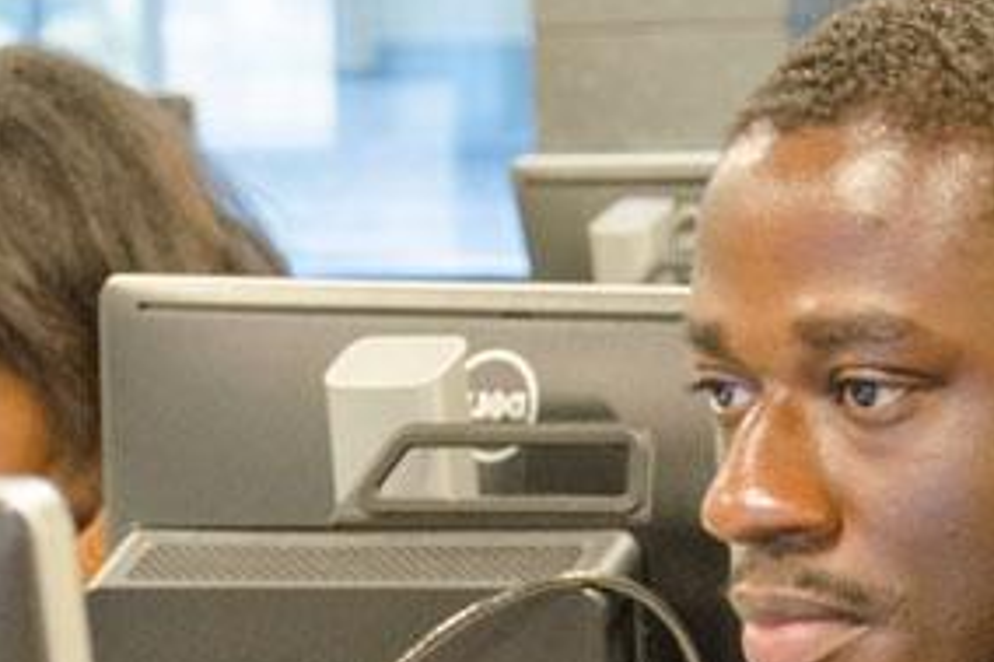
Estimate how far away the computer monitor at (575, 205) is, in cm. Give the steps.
Edges: (510, 168), (714, 164)
True size: about 19.3 cm
Size in pixels = sqrt((714 - 510)^2 + (168 - 164)^2) = 204 px
Focal length: about 5380 px
Distance from the camera = focal length * true size / size in pixels = 5380 * 19.3 / 204 = 509.0 cm
